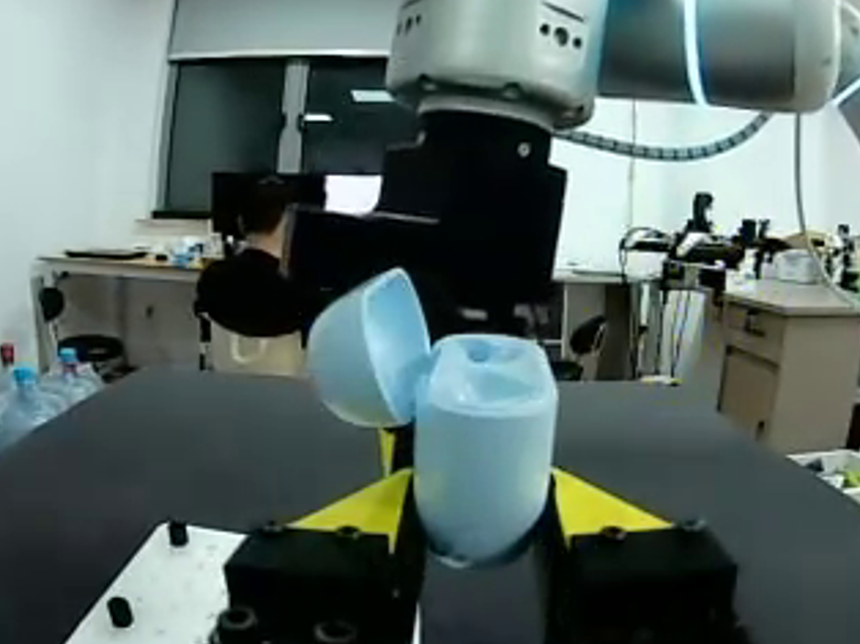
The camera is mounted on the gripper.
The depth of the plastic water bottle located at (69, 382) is 1427 mm.
